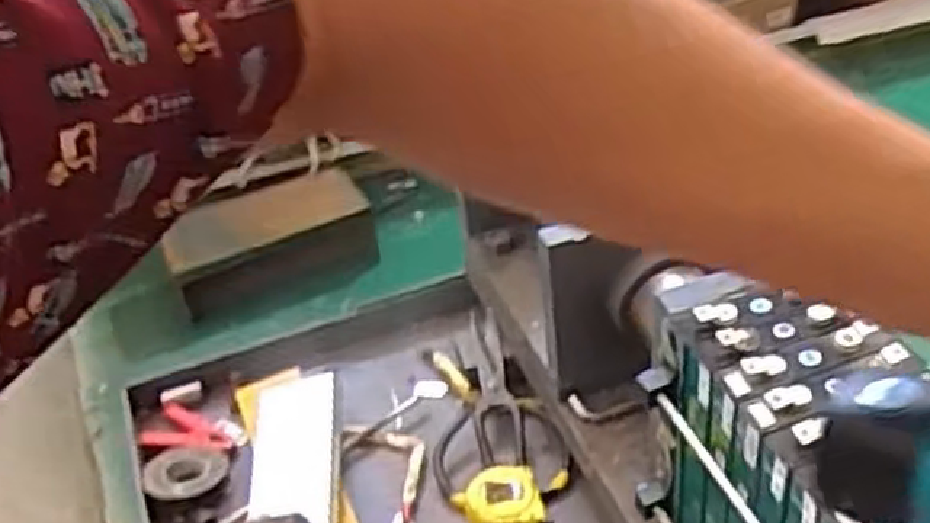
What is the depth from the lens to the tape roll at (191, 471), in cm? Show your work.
Edge pixels: (141, 473), (230, 473)
Physical span across the view ≈ 8.5 cm
Apparent span = 230 − 141 = 89 px
Focal length ≈ 1050 px
Distance = focal length × physical span / apparent span = 1050 × 8.5 / 89 = 100.3 cm
